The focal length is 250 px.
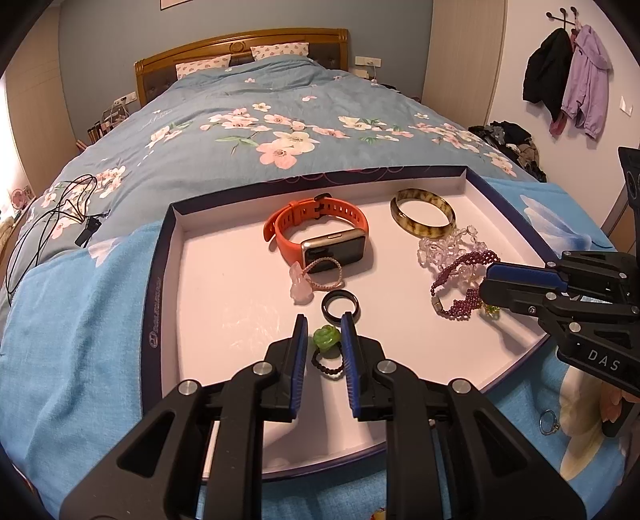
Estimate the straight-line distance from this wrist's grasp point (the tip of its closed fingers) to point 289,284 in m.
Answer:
0.038

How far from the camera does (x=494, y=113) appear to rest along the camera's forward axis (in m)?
1.273

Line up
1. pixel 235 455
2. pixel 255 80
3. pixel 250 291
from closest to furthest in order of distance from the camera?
pixel 235 455 → pixel 250 291 → pixel 255 80

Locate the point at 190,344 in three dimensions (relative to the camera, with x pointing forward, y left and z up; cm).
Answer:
(12.5, 7.9, -5.1)

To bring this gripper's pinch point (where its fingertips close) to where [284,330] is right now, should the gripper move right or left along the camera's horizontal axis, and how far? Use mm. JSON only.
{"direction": "left", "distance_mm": 22}

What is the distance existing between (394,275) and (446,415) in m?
0.112

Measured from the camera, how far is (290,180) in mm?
190

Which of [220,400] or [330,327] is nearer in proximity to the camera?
[220,400]

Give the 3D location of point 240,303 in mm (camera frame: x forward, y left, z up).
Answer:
(146, 52, -28)

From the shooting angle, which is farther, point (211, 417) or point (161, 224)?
point (161, 224)

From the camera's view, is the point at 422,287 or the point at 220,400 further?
the point at 422,287

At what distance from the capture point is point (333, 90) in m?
0.964

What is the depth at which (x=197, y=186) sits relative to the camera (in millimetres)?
338

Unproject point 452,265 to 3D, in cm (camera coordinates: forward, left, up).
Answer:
(15.1, -8.8, -0.5)

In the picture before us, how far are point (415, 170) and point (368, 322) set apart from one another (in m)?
0.158

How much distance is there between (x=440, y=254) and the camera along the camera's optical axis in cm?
17.4

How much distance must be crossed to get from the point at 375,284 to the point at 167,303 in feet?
0.446

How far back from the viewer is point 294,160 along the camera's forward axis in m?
0.390

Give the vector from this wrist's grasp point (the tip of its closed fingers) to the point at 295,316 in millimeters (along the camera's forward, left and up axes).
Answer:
(12, 16, 0)

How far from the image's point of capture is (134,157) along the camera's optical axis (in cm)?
52.4

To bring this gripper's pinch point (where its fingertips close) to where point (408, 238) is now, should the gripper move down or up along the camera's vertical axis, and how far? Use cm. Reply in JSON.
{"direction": "up", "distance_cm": 5.1}

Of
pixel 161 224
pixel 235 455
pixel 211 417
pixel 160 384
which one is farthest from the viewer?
pixel 161 224

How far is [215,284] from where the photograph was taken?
15.5 cm

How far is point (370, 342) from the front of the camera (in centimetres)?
9.9

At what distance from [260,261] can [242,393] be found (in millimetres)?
112

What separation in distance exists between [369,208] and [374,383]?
163 millimetres

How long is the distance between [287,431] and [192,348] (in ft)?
0.237
